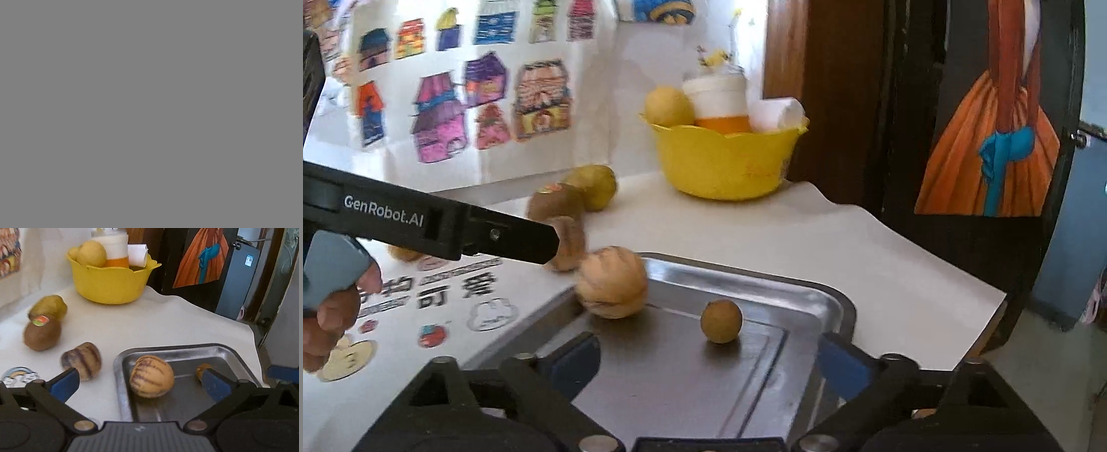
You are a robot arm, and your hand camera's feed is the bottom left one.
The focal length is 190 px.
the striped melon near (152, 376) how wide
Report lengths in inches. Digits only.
2.0
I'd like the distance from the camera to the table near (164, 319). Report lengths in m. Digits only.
0.405
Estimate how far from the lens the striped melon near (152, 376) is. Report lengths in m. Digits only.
0.204
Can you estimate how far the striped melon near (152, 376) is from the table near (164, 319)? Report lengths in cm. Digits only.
21.5
